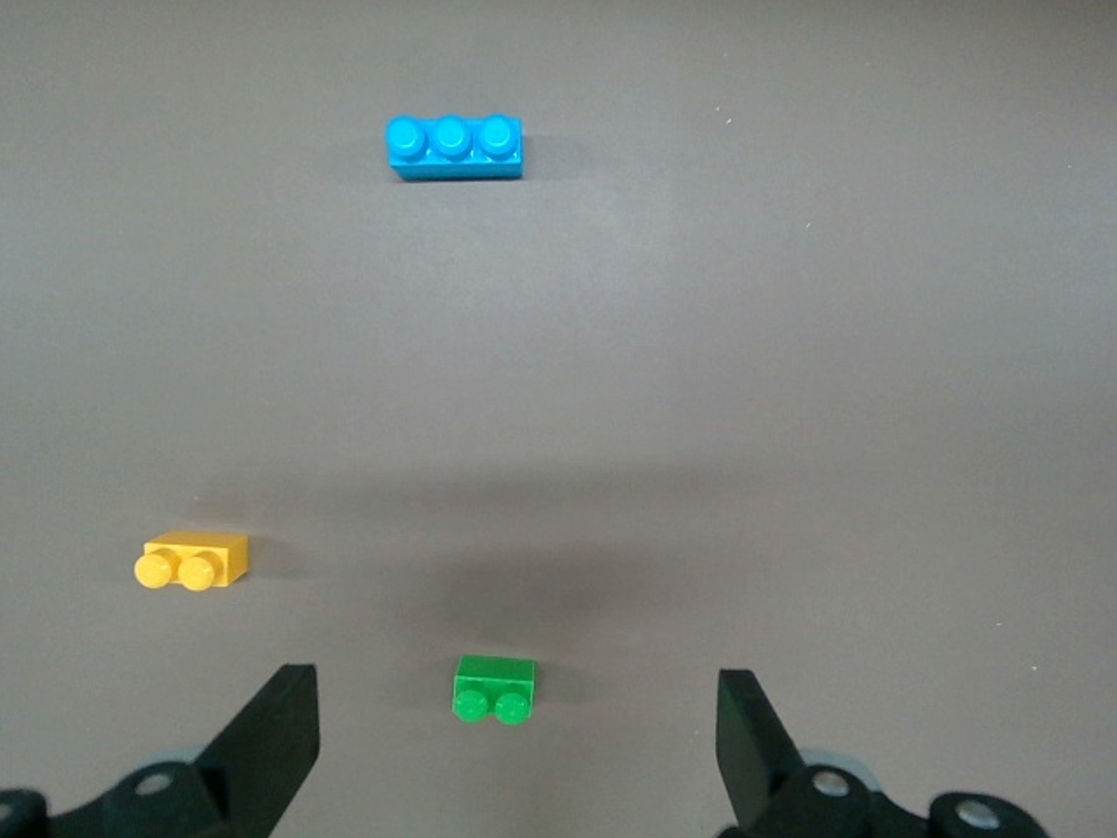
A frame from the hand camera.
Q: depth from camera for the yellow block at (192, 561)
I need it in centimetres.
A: 49.4 centimetres
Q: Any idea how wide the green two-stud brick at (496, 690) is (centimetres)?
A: 6.4 centimetres
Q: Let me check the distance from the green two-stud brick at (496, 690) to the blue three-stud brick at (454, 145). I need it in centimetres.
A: 40.5 centimetres
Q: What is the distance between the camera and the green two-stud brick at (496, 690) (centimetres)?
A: 52.8 centimetres
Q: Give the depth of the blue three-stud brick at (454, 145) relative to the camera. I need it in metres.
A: 0.461 metres
